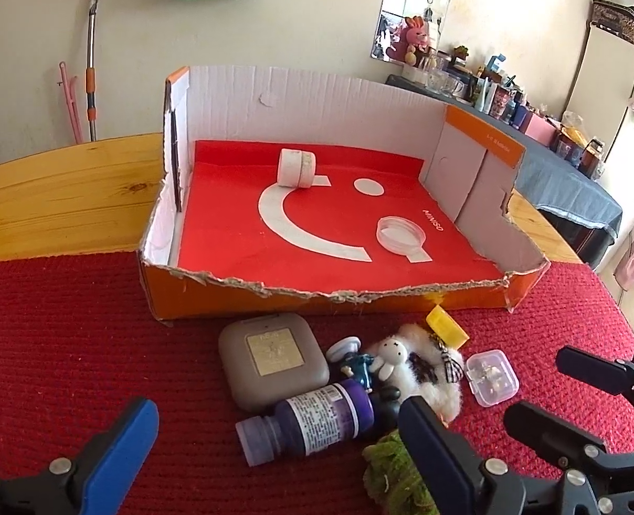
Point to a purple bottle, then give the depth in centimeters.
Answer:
[314, 425], 11.6 centimeters

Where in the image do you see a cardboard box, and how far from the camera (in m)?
[482, 152], 0.278 m

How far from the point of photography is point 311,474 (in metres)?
0.120

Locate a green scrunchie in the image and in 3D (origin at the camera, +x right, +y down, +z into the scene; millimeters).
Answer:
(400, 480), at (38, 89, 106)

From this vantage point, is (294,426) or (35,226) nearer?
(294,426)

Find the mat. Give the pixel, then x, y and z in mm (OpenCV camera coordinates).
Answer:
[14,346], at (-182, 45, 125)

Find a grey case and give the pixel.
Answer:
[272, 367]

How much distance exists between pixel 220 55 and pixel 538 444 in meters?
1.309

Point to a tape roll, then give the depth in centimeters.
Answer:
[296,168], 28.0 centimeters

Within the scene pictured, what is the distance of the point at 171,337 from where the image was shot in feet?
0.522

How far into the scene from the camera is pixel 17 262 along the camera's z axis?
17.2 centimetres

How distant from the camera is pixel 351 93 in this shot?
0.997 ft

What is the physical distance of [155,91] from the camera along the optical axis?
1005 millimetres

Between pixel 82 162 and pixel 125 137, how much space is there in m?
0.087

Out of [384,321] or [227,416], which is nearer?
[227,416]

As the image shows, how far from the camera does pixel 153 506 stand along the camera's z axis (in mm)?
92

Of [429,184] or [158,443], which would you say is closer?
[158,443]

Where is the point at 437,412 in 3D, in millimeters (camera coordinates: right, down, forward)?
(66, 78, 146)

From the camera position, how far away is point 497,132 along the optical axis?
9.90 inches

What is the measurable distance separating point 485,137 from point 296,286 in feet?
0.772

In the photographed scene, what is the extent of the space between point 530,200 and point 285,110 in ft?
3.127

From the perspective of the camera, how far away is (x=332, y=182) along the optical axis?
32.8 cm

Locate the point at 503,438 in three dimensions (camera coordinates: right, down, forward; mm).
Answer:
(119, 102, 149)
